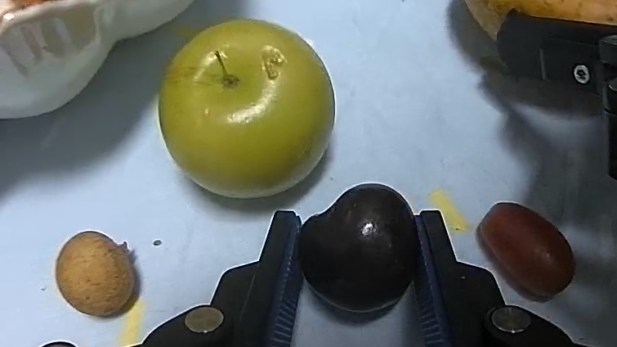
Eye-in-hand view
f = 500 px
- If you measured both the small tan fruit near (91,271) and the green fruit near (246,101), which would turn out narrower?
= small tan fruit
- quick one: in the image, would the green fruit near (246,101) go down or up to get to the small tan fruit near (91,271)?
= down
- Which horizontal direction in the frame leads the green fruit near (246,101) to the small tan fruit near (91,271)?
= left
